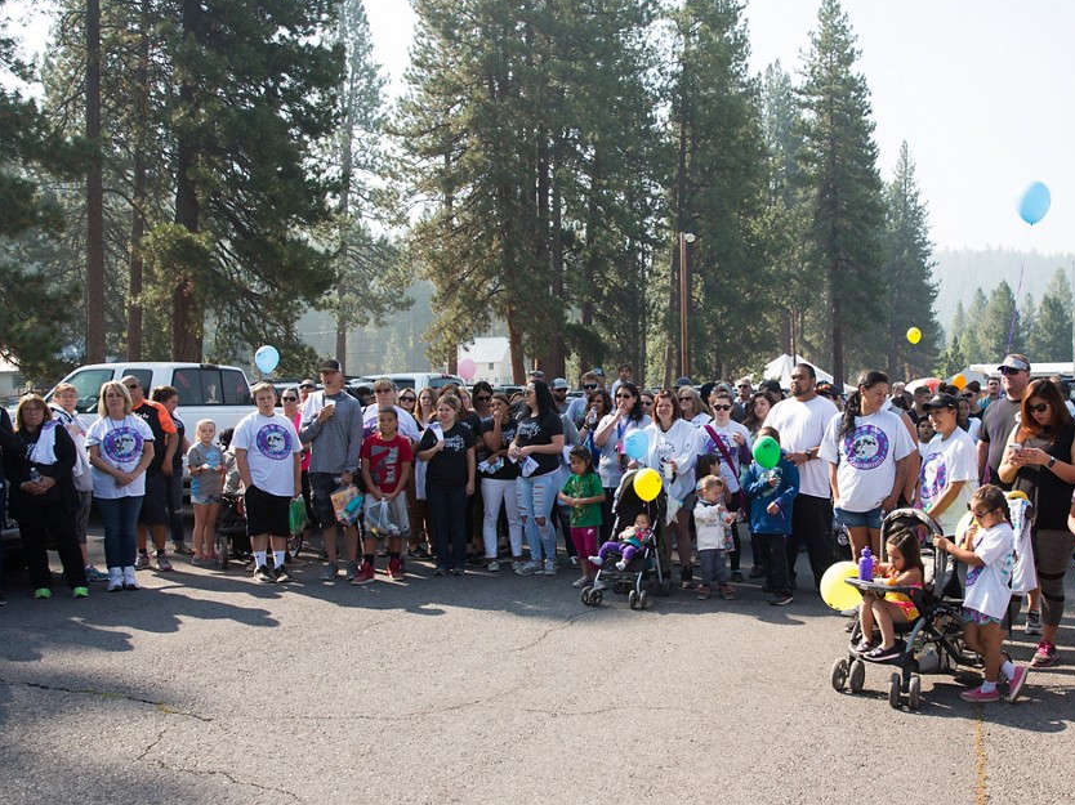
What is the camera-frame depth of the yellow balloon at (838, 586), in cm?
655.9
